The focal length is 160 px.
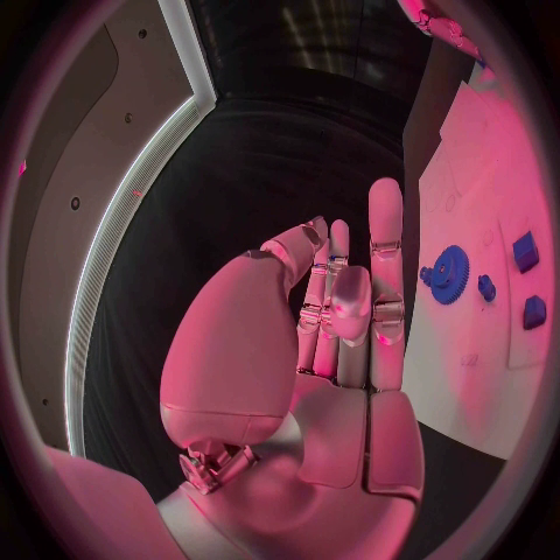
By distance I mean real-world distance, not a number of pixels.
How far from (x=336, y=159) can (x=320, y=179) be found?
0.149 m

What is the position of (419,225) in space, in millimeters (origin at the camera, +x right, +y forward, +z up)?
(275, 232, 86)

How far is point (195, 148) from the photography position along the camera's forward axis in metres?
0.916

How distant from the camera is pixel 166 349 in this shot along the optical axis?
1.959 feet

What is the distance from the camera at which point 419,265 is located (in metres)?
0.203

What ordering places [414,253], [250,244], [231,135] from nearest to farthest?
[414,253], [250,244], [231,135]

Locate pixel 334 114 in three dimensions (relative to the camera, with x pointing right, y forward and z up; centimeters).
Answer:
(34.2, 76.5, 85.4)

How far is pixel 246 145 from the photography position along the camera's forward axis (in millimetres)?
795

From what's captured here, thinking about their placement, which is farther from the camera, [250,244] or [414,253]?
[250,244]

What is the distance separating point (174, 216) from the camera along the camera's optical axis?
30.47 inches

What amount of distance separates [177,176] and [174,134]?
463 mm

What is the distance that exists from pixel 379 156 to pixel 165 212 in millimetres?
1288

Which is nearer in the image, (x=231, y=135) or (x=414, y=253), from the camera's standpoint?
(x=414, y=253)

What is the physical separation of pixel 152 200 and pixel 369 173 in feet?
4.637

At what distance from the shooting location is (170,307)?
0.642 m

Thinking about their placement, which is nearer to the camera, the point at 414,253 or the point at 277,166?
the point at 414,253

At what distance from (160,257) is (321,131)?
108.0 centimetres

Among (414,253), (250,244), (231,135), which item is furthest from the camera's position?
(231,135)

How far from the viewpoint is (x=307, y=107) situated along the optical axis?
814 mm

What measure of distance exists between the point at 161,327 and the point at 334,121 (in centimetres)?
133.7

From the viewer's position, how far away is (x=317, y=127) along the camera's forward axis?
0.744 m

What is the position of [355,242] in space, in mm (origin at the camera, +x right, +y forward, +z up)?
(280, 549, 115)

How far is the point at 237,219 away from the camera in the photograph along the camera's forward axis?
2.201 feet
